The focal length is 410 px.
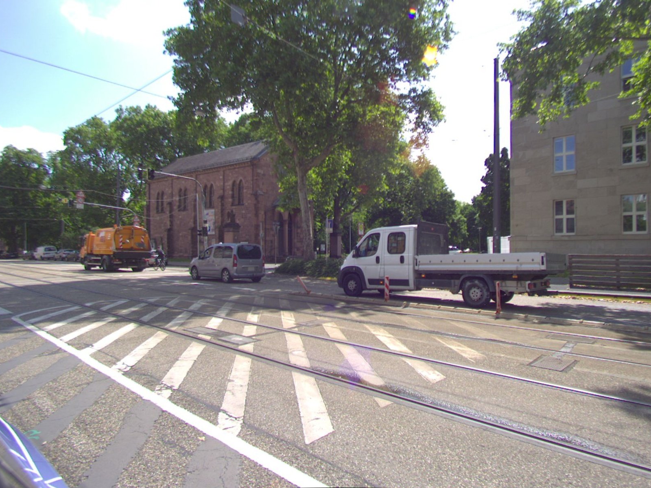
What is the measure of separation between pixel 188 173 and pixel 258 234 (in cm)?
1287

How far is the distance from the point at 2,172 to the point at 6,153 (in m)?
3.34

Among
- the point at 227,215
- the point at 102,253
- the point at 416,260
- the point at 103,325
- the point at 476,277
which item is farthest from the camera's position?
the point at 227,215

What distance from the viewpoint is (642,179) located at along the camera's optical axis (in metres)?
19.9

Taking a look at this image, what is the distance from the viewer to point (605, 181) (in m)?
21.0

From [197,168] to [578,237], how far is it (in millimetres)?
38204

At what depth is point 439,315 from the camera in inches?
374

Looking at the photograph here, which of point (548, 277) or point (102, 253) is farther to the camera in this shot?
point (102, 253)

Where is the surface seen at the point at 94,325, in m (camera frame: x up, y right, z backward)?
(-1.69, -4.89, -8.82)

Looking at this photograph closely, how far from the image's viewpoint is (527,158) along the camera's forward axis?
23766 mm

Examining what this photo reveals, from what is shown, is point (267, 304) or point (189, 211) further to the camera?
point (189, 211)

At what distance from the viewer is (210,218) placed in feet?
142

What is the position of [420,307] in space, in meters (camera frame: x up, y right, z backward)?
(-1.68, 2.63, -11.04)

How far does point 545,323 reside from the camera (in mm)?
8037

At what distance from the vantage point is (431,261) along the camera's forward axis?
10.9 metres

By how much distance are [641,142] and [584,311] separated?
1522cm

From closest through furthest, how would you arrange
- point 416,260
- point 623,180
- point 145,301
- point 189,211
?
point 416,260 < point 145,301 < point 623,180 < point 189,211

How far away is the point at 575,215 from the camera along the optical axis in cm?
2201

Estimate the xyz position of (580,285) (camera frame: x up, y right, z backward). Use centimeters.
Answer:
(-145, 918, -1427)

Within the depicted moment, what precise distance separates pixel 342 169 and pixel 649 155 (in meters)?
17.8

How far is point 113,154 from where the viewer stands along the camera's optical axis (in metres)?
61.4

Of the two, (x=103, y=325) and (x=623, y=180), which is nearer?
(x=103, y=325)

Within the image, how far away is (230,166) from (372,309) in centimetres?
3228
